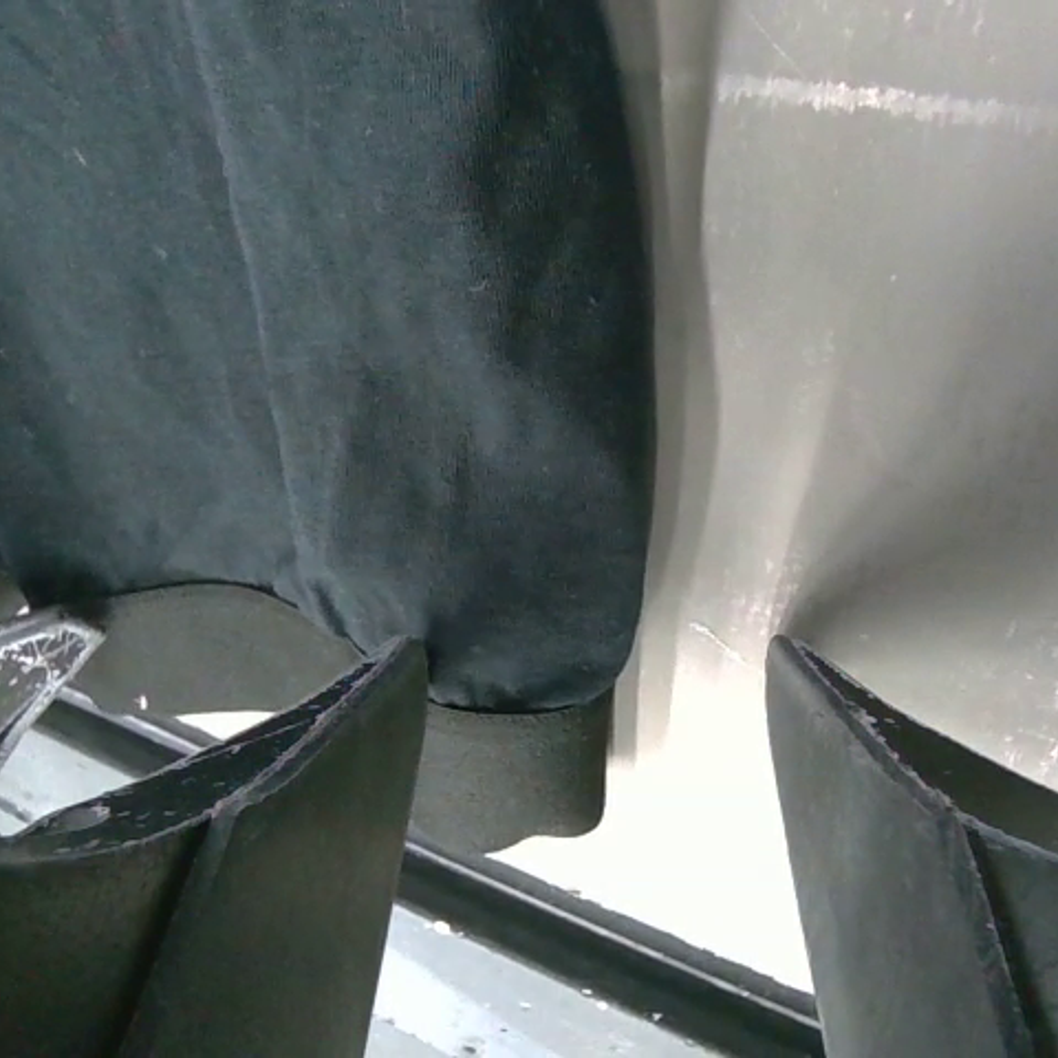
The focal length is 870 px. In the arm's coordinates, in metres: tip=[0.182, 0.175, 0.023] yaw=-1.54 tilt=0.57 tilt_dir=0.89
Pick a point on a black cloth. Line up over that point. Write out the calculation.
Black cloth: pixel (281, 298)
Spot straight below the gripper: (614, 630)
Error right in the picture ≈ -0.060 m
Error up in the picture ≈ 0.054 m
Picture right, in the arm's axes = (cos(yaw), sin(yaw)) = (cos(-1.54), sin(-1.54)) = (0.031, -1.000)
Picture up, in the arm's axes = (-sin(yaw), cos(yaw)) = (1.000, 0.031)
Move = error right · picture right + error up · picture up = -0.060 · (0.031, -1.000) + 0.054 · (1.000, 0.031) = (0.052, 0.062) m
New position = tip + move = (0.182, 0.175) + (0.052, 0.062) = (0.234, 0.237) m
Distance to move = √(0.052² + 0.062²) = 0.081 m
Lined up already (within 0.02 m)? 0.081 ≥ 0.02, so no
